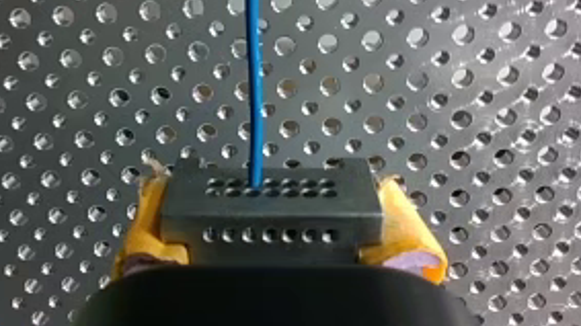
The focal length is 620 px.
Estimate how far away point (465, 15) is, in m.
0.28
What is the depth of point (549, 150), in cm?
29.6
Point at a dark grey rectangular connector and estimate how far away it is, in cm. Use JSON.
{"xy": [302, 220], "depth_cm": 11.3}
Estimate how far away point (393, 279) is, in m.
0.08
